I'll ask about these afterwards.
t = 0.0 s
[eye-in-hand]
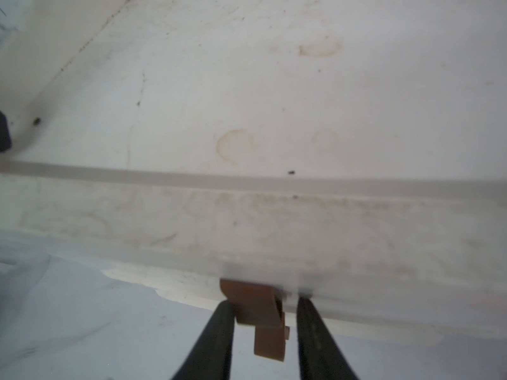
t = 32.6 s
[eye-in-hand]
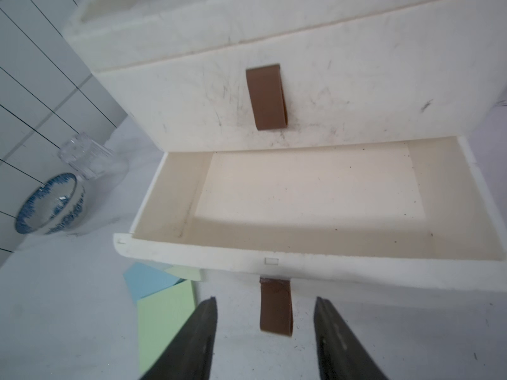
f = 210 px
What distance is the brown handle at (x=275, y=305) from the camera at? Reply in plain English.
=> The brown handle at (x=275, y=305) sits about 13.9 cm away.
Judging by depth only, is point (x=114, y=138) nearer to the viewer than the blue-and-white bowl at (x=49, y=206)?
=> No
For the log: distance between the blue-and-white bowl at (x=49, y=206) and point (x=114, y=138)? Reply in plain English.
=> Somewhere around 21.5 cm.
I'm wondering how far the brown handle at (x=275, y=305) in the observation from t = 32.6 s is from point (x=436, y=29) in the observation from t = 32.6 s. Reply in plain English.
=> approx 16.3 cm
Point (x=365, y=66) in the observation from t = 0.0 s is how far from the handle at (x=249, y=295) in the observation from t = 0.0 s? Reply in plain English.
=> They're about 9.3 cm apart.
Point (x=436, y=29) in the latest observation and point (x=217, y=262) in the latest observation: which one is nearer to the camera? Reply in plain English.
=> That's point (x=436, y=29) in the latest observation.
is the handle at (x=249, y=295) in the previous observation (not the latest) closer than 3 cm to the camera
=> No
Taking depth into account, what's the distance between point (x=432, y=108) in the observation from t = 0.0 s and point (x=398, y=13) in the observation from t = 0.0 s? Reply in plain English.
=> Approximately 5.5 cm.
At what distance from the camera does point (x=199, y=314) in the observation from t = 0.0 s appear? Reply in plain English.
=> The depth is 27.6 cm.
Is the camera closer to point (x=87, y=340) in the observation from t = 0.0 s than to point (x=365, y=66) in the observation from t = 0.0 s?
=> No
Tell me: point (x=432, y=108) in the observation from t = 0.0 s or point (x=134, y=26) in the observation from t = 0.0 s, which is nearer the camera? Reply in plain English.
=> point (x=432, y=108) in the observation from t = 0.0 s
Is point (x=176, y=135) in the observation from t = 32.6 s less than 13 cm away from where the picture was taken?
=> No
